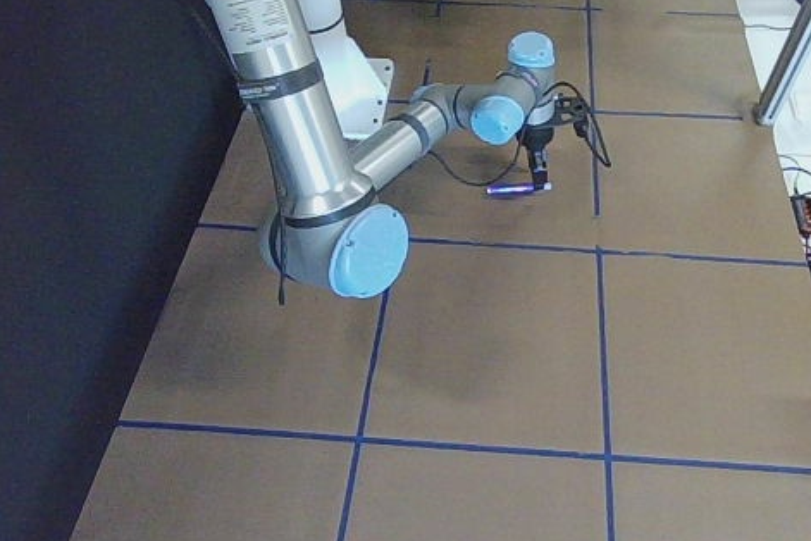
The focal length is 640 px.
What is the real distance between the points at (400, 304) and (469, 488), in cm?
35.5
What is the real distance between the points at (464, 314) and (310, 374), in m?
0.286
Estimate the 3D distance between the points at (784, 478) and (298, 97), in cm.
89.3
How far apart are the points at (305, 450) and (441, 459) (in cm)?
21.8
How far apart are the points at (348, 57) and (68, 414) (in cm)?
86.2
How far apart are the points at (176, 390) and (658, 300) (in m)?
0.859
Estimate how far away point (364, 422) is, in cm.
103.8
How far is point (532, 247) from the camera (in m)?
1.242
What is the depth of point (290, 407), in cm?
105.4
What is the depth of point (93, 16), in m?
1.013
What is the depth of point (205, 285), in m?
1.189
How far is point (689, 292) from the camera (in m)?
1.184
